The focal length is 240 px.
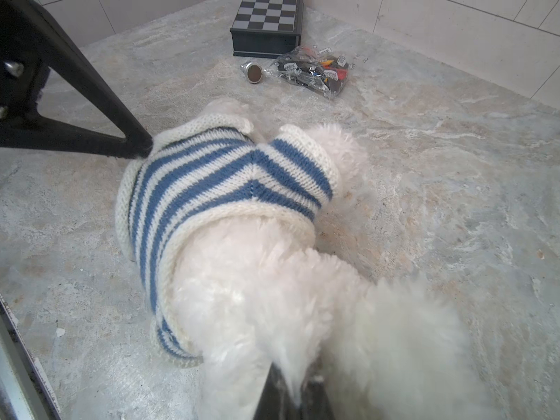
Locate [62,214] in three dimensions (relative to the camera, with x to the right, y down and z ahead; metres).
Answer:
(-0.248, 0.004, 0.279)

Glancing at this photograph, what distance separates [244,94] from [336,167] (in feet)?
1.039

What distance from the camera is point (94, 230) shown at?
0.268 metres

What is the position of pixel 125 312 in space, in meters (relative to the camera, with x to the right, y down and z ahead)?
(-0.144, 0.089, 0.221)

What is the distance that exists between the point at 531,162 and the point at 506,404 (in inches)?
12.01

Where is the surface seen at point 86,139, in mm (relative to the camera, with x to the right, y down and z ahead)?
(-110, -38, 143)

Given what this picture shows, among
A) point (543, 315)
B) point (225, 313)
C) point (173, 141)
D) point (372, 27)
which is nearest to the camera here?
point (225, 313)

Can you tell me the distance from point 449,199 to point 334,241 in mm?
162

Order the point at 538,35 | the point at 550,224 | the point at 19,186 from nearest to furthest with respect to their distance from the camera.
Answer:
the point at 550,224
the point at 19,186
the point at 538,35

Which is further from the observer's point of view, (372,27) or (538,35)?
(372,27)

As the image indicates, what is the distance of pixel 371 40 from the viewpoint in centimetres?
50.8

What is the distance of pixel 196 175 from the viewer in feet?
0.427

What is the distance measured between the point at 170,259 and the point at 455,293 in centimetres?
26.1

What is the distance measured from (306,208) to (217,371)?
0.284ft

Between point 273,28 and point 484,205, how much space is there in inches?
16.86

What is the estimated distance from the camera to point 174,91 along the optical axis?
407mm

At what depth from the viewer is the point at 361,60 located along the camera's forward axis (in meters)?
0.464

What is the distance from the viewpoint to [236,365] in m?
0.093

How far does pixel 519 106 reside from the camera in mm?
392

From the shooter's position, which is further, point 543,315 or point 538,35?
point 538,35

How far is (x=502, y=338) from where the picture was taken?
20.5cm

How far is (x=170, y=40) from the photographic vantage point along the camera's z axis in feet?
1.632

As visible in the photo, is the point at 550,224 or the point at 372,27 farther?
the point at 372,27
